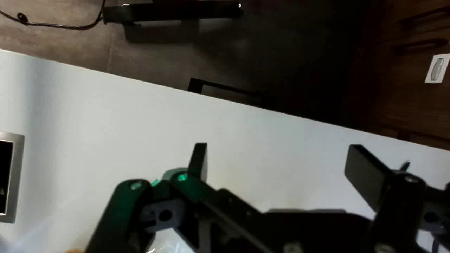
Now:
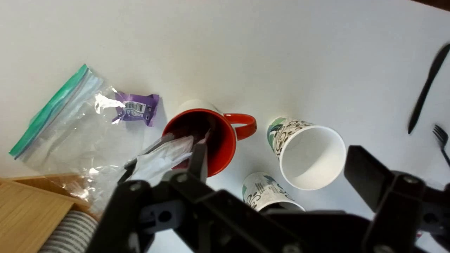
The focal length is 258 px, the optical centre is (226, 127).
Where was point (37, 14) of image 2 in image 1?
[131, 150]
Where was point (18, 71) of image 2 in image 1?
[113, 183]
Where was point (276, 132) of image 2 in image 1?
hidden
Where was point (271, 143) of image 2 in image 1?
hidden
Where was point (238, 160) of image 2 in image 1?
hidden
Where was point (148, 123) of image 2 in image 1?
hidden
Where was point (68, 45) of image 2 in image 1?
[147, 167]
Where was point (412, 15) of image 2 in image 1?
[378, 145]
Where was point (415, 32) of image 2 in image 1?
[381, 156]
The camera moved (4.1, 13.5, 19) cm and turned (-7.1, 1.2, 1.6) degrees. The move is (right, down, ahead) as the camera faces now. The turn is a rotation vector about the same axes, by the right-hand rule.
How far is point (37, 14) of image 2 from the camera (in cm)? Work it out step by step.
Match in image 1: (131, 150)
Lens distortion: small
With the camera's turn undone = (131, 150) rotated by (7.1, -1.2, -1.6) degrees = (125, 121)
Shift in y = 121 - 14 = 107 px
Pixels from centre = 121 - 127 = -6 px
Depth = (focal length * move down - pixels from centre * move ahead) / shift = (258 * 13.5 - (-6) * 19) / 107 = (3483 - (-114)) / 107 = 3597 / 107 = 33.6 cm
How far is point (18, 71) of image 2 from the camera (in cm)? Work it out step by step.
Match in image 1: (113, 183)
Lens distortion: small
With the camera's turn undone = (113, 183) rotated by (7.1, -1.2, -1.6) degrees = (110, 154)
Shift in x = 110 - 18 = 92 px
Pixels from centre = 110 - 226 = -116 px
Depth = (focal length * move right - pixels from centre * move ahead) / shift = (258 * 4.1 - (-116) * 19) / 92 = (1057.8 - (-2204)) / 92 = 3261.8 / 92 = 35.5 cm
